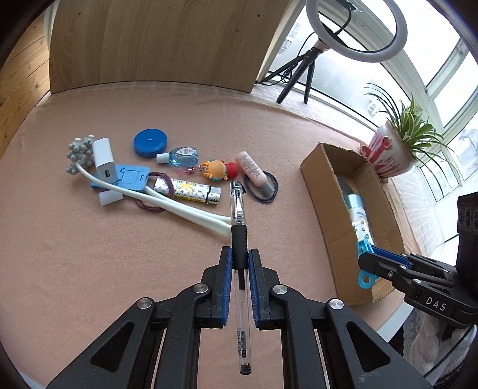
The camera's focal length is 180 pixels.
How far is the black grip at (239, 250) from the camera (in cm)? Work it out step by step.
Actual span ≈ 2.8 cm
Opposite edges: (238, 224), (240, 268)
Span in pixels = √((240 - 238)² + (268 - 224)²) = 44 px
Depth = focal length × actual span / span in pixels = 180 × 2.8 / 44 = 11.5 cm
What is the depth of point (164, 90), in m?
0.31
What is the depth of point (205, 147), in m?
0.26
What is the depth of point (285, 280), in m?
0.21
